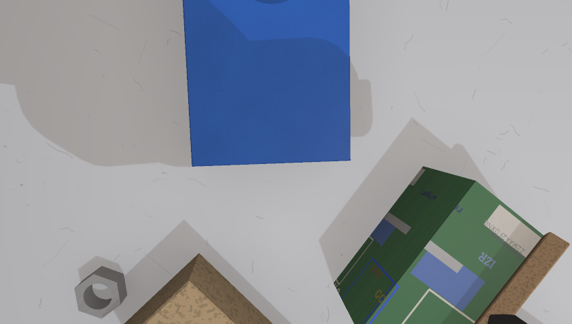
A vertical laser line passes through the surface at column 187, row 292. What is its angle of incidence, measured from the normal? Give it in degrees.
0°

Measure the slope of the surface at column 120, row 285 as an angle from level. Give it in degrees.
89°

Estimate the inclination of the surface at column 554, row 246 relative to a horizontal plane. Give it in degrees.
38°

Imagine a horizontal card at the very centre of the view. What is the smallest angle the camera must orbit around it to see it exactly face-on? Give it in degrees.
8°

